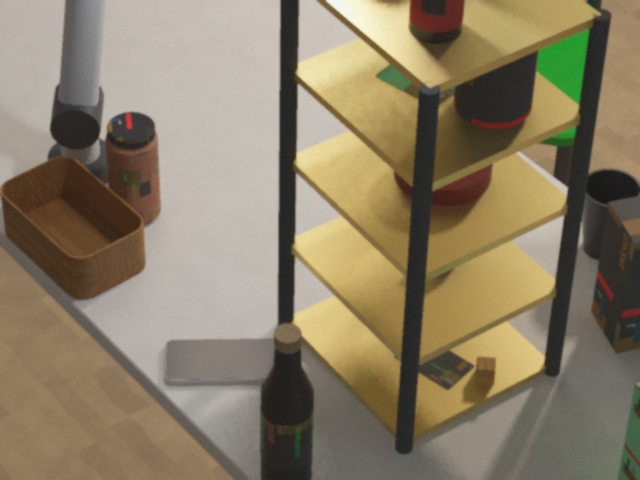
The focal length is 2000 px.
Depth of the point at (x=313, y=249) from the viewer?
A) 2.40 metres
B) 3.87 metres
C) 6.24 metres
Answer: A) 2.40 metres
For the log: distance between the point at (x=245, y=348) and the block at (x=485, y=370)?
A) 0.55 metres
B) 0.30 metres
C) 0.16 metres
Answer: B) 0.30 metres
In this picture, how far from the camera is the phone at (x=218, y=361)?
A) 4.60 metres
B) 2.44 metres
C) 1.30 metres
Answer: B) 2.44 metres
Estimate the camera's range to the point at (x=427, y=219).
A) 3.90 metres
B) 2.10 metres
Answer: B) 2.10 metres
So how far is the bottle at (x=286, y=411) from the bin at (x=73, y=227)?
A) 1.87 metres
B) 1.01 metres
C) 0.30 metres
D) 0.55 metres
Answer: D) 0.55 metres
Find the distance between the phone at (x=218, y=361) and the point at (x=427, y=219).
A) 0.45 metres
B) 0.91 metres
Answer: A) 0.45 metres
